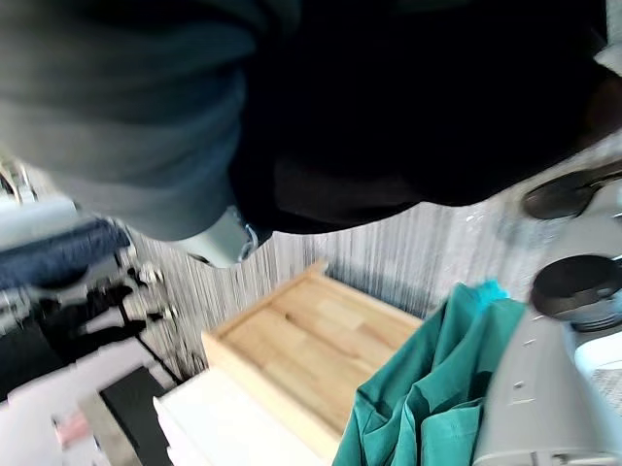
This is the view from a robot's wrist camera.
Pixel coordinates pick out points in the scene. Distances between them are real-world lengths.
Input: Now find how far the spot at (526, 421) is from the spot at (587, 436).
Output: 0.022 m
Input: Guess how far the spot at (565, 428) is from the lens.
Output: 0.116 m
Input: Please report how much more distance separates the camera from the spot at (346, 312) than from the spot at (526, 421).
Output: 0.596 m
